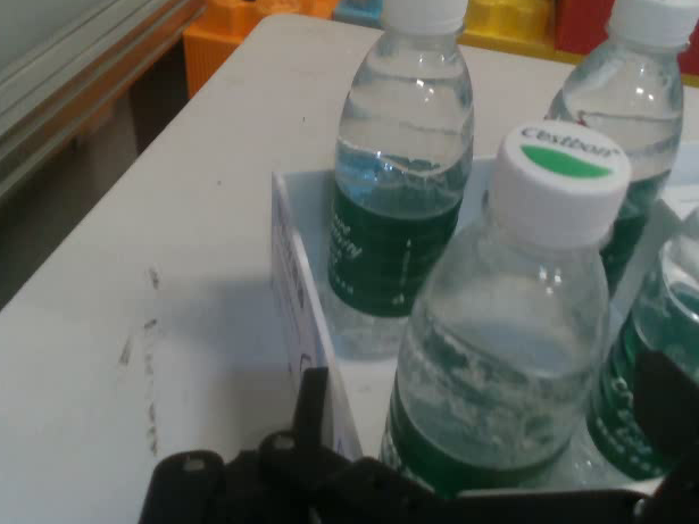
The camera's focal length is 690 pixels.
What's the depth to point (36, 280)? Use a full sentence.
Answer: The distance from the camera to point (36, 280) is 0.383 m.
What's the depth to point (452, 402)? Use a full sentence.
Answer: The distance from the camera to point (452, 402) is 0.197 m.
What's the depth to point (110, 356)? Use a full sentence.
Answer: The distance from the camera to point (110, 356) is 0.347 m.
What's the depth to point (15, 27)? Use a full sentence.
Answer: The distance from the camera to point (15, 27) is 0.674 m.
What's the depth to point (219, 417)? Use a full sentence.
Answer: The distance from the camera to point (219, 417) is 0.324 m.
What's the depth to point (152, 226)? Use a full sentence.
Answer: The distance from the camera to point (152, 226) is 0.426 m.
